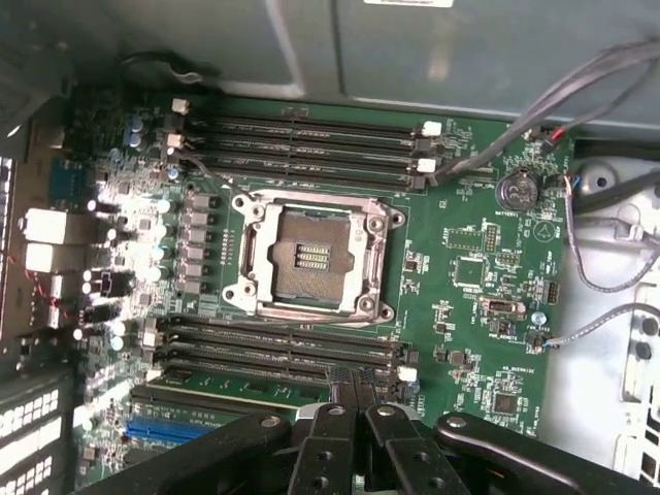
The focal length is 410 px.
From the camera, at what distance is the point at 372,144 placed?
23.6 centimetres

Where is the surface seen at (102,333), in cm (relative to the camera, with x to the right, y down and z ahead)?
(-14.3, 5.1, 25.4)

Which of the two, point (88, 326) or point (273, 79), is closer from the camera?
point (273, 79)

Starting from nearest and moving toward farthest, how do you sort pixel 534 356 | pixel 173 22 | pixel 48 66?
pixel 173 22, pixel 48 66, pixel 534 356

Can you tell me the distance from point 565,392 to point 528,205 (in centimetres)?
12.1

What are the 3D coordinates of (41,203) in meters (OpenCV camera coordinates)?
(-0.170, -0.029, 0.237)

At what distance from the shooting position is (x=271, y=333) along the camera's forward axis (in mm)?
243

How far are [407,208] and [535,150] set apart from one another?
0.08m

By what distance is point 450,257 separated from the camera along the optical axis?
0.24 metres

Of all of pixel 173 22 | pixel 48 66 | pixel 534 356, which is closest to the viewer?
pixel 173 22

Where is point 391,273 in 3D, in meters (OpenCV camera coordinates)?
(0.037, 0.012, 0.239)

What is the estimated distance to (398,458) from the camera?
82 mm

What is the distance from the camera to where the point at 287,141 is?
24.0 centimetres

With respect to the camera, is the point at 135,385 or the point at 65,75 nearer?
the point at 65,75

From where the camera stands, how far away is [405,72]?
19.5 centimetres

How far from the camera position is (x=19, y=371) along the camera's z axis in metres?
0.23

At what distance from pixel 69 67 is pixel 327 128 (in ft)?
0.47

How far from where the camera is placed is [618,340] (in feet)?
0.81

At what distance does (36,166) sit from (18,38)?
74mm

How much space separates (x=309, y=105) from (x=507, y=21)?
124 mm

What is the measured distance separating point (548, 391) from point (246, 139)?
24.2 centimetres

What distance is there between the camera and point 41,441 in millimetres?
235
